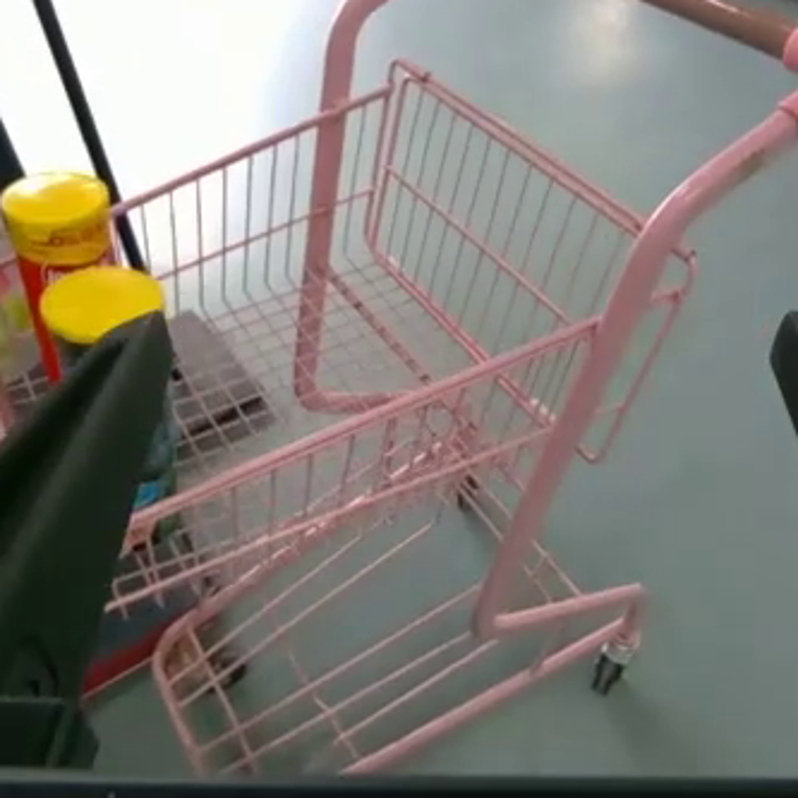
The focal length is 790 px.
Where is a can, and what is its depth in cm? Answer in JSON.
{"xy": [56, 202], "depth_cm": 51.4}
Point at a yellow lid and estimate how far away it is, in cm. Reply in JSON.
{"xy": [99, 298], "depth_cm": 43.8}
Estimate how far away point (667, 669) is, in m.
1.089
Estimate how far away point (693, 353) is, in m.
1.525
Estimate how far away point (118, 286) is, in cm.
44.5
